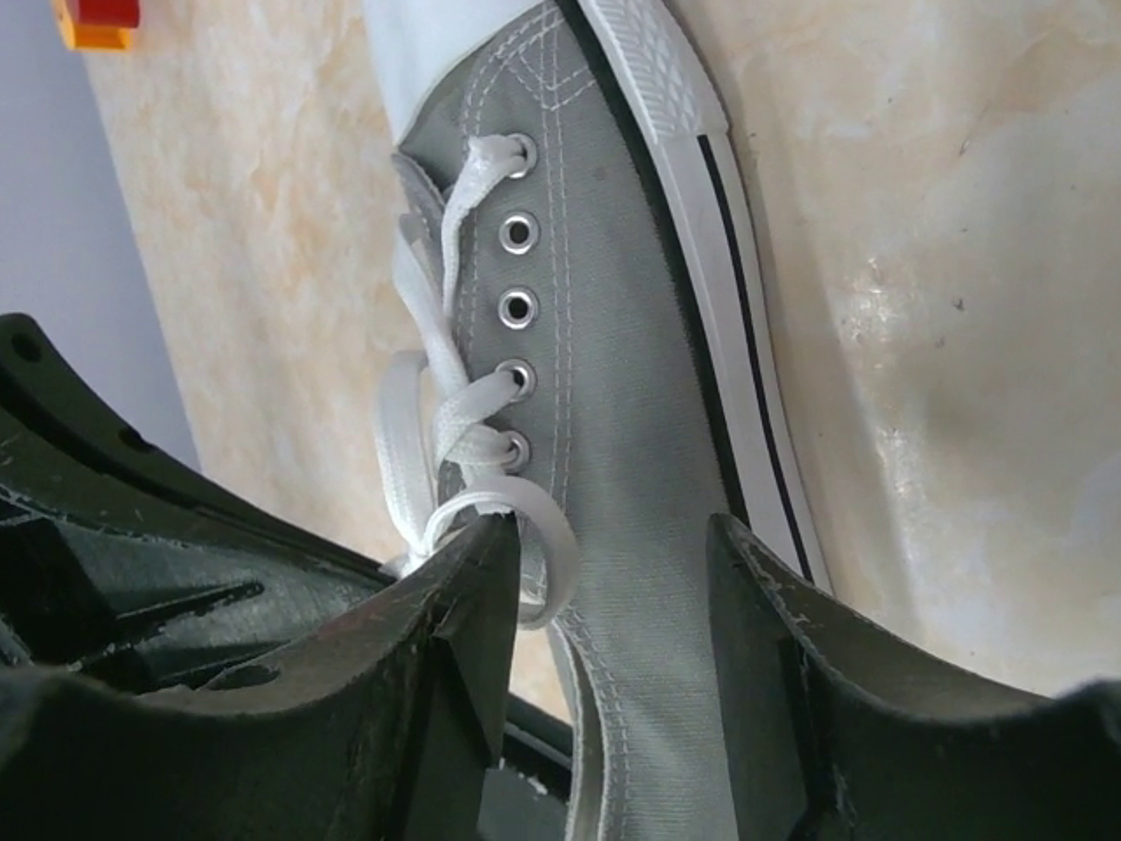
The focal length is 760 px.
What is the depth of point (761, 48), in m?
0.163
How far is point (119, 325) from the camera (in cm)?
65.8
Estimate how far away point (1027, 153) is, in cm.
13.1
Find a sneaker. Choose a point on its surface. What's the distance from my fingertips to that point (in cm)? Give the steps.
Where the fingertips would meet: pixel (607, 530), depth ≈ 14.9 cm
Sneaker: pixel (578, 284), depth ≈ 16.3 cm
Ahead = object depth - fingertip depth = 16.3 - 14.9 = 1.4 cm
Right of the fingertips ≈ -0.6 cm
Down from the fingertips ≈ -5.1 cm
Total distance = √(ahead² + right² + down²) = √(1.4² + (-0.6)² + (-5.1)²) = 5.3 cm
